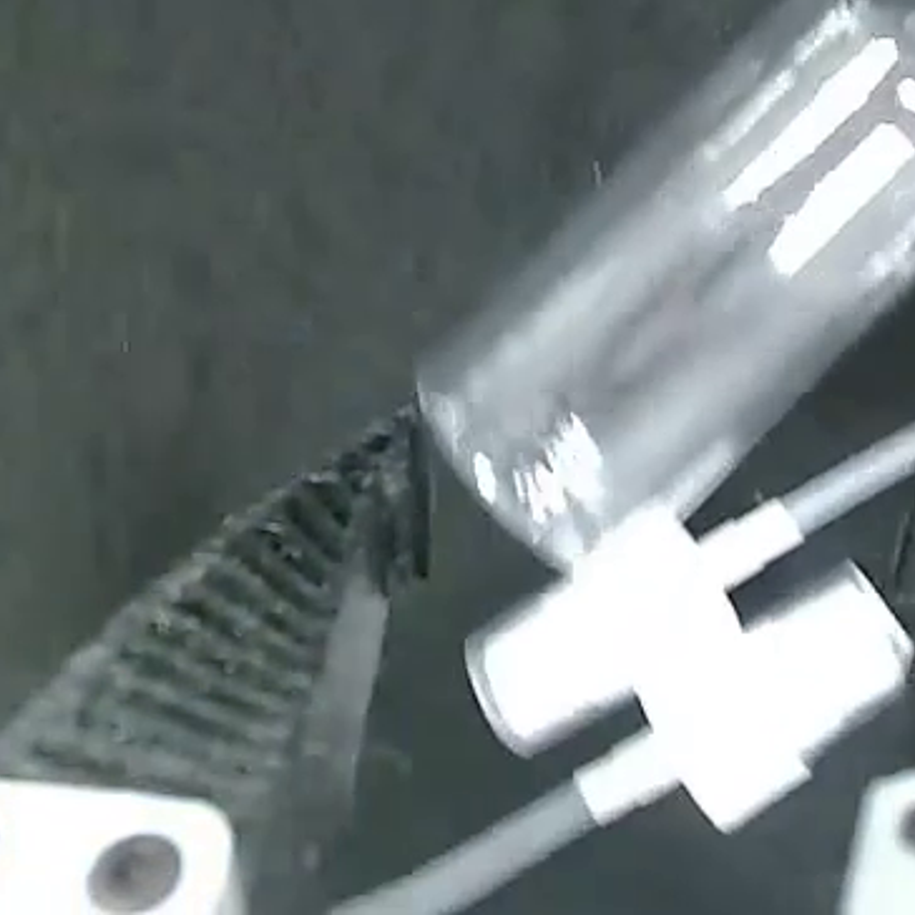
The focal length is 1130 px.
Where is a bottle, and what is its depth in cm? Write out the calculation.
Pixel: (871, 121)
Edge pixels: (684, 107), (886, 309)
Apparent size = √((886 − 684)² + (309 − 107)²) = 286 px
Real size ≈ 4.3 cm
Depth = focal length × real size ÷ apparent size = 1130 × 4.3 ÷ 286 = 17.0 cm
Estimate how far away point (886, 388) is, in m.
0.182
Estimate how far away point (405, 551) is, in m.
0.125
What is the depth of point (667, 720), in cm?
18.0
